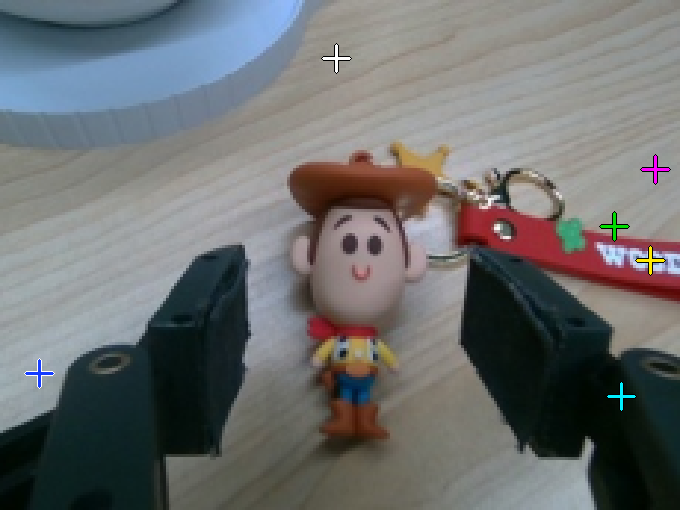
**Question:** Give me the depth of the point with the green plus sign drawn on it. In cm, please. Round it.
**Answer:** approximately 16cm

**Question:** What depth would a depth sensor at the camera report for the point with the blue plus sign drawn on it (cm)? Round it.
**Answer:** approximately 11cm

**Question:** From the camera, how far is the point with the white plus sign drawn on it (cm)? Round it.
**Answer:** approximately 19cm

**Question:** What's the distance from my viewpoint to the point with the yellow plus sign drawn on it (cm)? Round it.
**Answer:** approximately 15cm

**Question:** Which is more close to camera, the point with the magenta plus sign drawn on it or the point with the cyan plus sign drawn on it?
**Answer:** the point with the cyan plus sign drawn on it

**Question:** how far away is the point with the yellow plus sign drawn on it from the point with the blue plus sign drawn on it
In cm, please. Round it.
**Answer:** approximately 18cm

